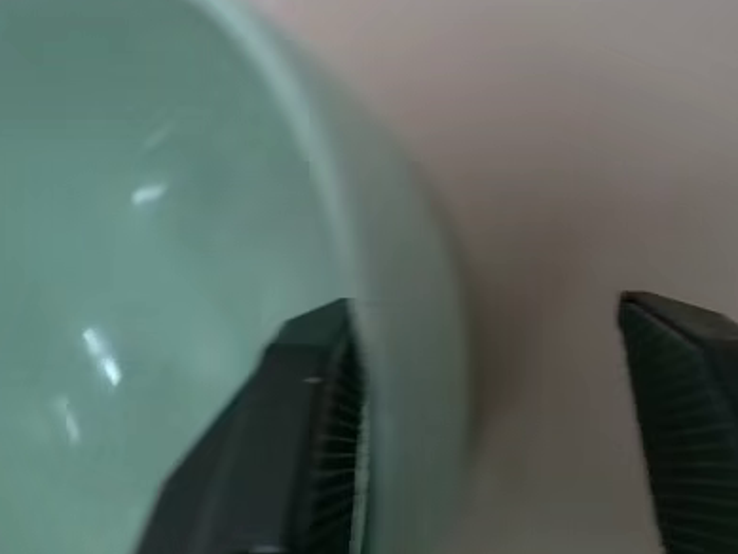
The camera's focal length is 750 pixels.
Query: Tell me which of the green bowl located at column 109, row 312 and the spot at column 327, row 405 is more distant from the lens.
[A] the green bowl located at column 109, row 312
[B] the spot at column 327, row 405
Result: A
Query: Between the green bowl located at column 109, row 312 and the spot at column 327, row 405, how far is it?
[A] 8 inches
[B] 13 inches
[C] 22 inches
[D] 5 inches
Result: D
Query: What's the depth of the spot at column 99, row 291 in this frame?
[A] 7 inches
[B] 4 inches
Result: A
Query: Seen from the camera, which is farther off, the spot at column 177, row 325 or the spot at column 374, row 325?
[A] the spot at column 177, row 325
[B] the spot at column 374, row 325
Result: A
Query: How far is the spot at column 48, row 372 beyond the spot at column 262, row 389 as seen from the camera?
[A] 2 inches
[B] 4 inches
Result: B
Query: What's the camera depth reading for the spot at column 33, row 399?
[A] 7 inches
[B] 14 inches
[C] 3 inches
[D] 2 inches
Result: A
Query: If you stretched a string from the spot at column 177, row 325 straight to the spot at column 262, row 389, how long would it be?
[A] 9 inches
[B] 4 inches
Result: B
